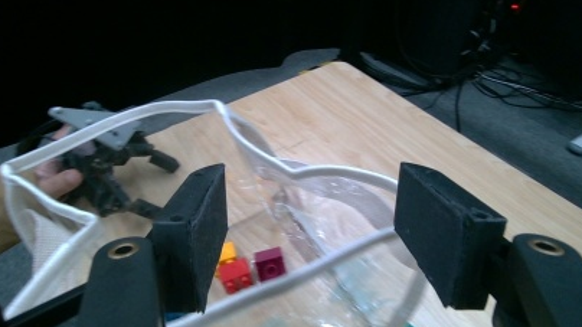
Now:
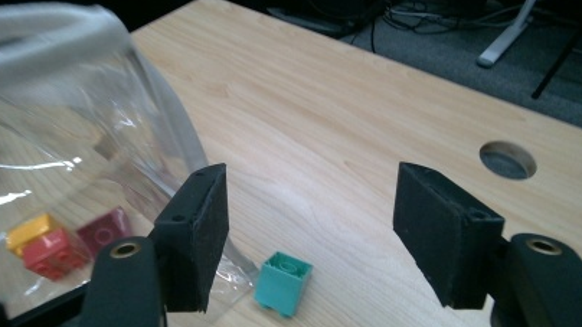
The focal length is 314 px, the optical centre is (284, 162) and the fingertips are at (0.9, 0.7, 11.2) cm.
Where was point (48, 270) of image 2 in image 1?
[232, 289]
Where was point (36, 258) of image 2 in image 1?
[227, 278]
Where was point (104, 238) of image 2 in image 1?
[271, 272]
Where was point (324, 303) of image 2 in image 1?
out of view
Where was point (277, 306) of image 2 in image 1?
out of view
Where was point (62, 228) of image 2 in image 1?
[243, 258]
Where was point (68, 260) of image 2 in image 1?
[245, 284]
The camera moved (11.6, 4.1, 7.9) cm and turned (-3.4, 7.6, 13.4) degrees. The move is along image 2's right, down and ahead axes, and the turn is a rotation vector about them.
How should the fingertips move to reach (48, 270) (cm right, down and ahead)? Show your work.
Same point in image 1: (232, 289)
Lens distortion: small
Corrected for the turn = (232, 289) rotated by (3.4, -7.6, -13.4) degrees = (219, 284)
Shift in x = 219 - 48 = 171 px
Pixels from centre = 219 - 284 = -65 px
Depth = (focal length * move right - pixels from centre * move ahead) / shift = (314 * 11.6 - (-65) * 7.9) / 171 = (3642.4 - (-513.5)) / 171 = 4155.9 / 171 = 24.3 cm
Right of the camera ~ -18.5 cm
Down from the camera ~ 8.4 cm
Offset = (right, down, depth) - fingertips = (-18.5, 8.4, 24.3) - (0.9, 0.7, 11.2) = (-19.4, 7.7, 13.1) cm
Between the fingers? no
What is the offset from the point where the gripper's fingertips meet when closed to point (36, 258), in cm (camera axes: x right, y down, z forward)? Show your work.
Same point in image 1: (227, 278)
Lens distortion: small
Corrected for the turn = (227, 278) rotated by (3.4, -7.6, -13.4) degrees = (212, 275)
Shift in x = 212 - 36 = 176 px
Pixels from centre = 212 - 284 = -72 px
Depth = (focal length * move right - pixels from centre * move ahead) / shift = (314 * 11.6 - (-72) * 7.9) / 176 = (3642.4 - (-568.8)) / 176 = 4211.2 / 176 = 23.9 cm
Right of the camera ~ -19.1 cm
Down from the camera ~ 7.4 cm
Offset = (right, down, depth) - fingertips = (-19.1, 7.4, 23.9) - (0.9, 0.7, 11.2) = (-20.0, 6.7, 12.7) cm
Between the fingers? no
